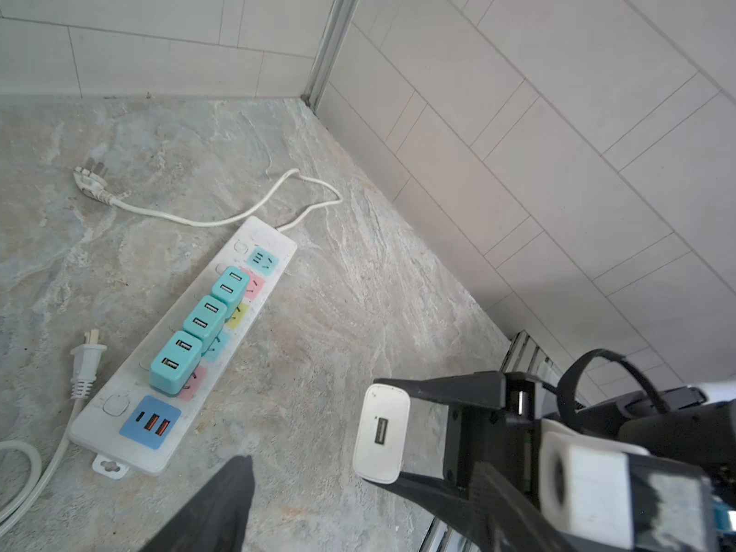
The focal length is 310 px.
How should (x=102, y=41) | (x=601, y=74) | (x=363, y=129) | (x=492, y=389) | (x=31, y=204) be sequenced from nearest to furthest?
(x=492, y=389) < (x=31, y=204) < (x=102, y=41) < (x=601, y=74) < (x=363, y=129)

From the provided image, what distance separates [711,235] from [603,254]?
132mm

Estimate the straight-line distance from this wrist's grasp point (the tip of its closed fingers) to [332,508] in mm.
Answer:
290

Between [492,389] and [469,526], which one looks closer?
[469,526]

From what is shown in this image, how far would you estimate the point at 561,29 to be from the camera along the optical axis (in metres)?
0.490

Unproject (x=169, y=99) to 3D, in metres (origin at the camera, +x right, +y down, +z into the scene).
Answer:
(-0.329, -0.274, 0.521)

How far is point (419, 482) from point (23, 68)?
2.055 ft

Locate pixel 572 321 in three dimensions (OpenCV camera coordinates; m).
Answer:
(0.420, 0.088, 0.635)

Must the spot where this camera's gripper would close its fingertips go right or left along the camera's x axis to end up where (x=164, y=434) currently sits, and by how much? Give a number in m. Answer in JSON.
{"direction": "left", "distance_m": 0.176}

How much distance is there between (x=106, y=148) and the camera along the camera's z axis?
0.414 meters

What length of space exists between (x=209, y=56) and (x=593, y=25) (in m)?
0.607

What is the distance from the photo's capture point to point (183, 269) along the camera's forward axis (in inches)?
14.88

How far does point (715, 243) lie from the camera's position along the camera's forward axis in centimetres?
48.0

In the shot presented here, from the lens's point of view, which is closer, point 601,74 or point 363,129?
point 601,74

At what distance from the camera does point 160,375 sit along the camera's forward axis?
0.814ft

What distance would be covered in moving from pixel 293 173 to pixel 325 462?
0.449m

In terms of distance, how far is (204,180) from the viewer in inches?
18.40

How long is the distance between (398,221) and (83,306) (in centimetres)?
52.1

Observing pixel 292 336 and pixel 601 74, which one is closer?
pixel 292 336

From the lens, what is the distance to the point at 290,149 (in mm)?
613

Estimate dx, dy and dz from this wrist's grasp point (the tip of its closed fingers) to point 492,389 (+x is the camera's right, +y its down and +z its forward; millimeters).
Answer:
(79, 12, 98)

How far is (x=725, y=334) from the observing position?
1.671 ft

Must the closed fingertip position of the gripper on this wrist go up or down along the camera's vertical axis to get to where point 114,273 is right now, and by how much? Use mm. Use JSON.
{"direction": "up", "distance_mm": 56}

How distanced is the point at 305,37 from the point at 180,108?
0.295m

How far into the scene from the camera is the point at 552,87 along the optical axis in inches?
20.54

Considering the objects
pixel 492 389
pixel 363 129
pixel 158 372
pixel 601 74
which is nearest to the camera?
pixel 492 389

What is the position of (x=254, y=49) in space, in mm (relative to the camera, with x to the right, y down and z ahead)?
(-212, -394, 589)
